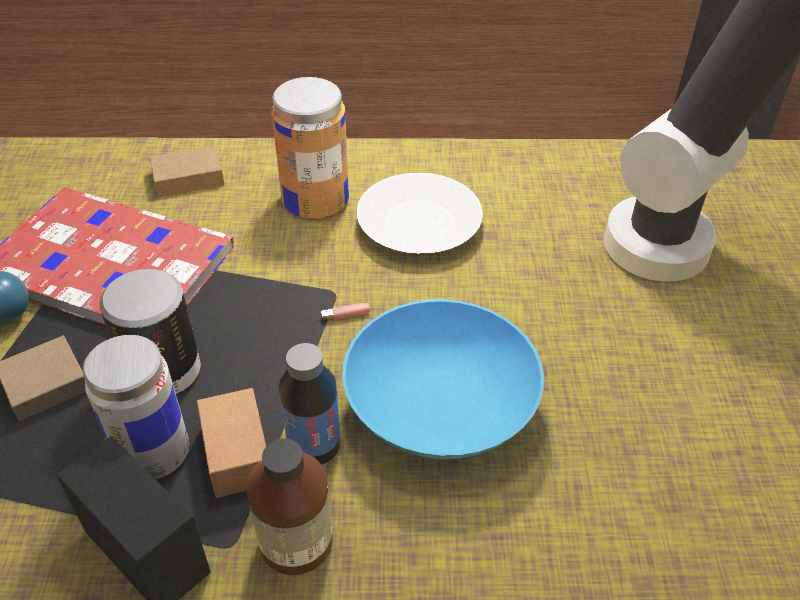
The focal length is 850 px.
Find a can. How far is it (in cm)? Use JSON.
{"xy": [154, 319], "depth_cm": 74.7}
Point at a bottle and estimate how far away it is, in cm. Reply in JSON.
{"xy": [290, 508], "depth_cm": 63.1}
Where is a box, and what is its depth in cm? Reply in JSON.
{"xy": [231, 439], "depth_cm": 74.0}
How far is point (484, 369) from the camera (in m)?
0.840
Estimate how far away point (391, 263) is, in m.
0.960
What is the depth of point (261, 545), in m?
0.683
